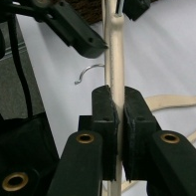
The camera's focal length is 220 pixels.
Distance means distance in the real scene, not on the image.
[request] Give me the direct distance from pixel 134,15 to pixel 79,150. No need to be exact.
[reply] Looks like 13cm.
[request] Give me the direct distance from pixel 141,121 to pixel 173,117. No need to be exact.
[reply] Looks like 17cm.
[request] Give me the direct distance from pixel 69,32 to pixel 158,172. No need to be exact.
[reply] Looks like 10cm.
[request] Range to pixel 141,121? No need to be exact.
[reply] Pixel 141,121 sits about 8cm away.
